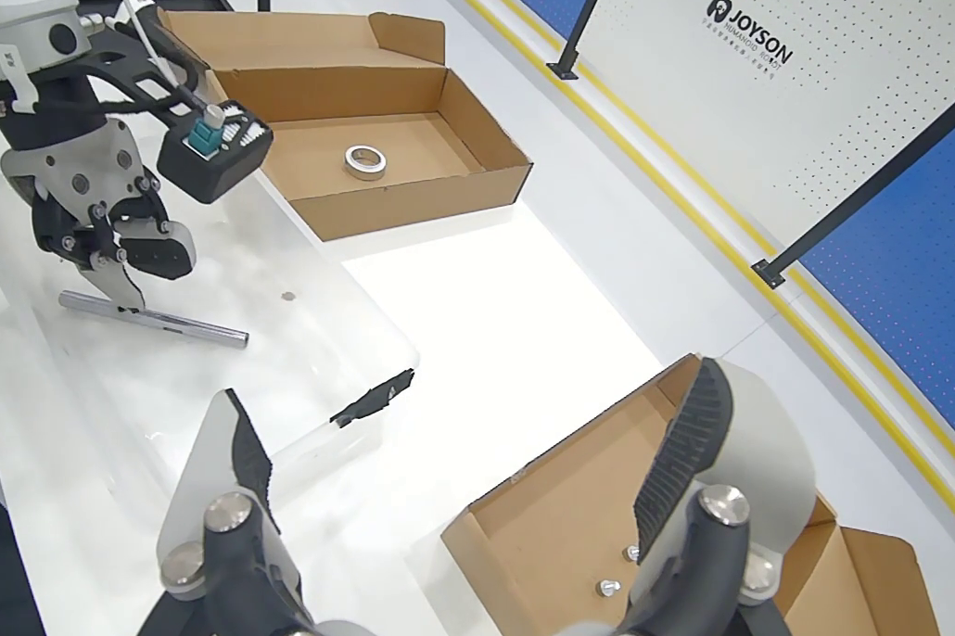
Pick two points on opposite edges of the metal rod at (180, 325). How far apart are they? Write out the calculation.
Real size ≈ 15.4 cm
Edges: (58, 297), (248, 341)
Apparent size = √((248 - 58)² + (341 - 297)²) = 195 px
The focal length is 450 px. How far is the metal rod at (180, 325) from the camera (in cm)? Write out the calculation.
Depth = focal length × real size / apparent size = 450 × 15.4 / 195 = 35.5 cm
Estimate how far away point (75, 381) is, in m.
0.329
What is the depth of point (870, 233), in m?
1.527
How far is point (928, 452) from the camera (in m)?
1.546
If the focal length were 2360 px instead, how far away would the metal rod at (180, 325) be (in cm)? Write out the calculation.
Depth = focal length × real size / apparent size = 2360 × 15.4 / 195 = 186.4 cm
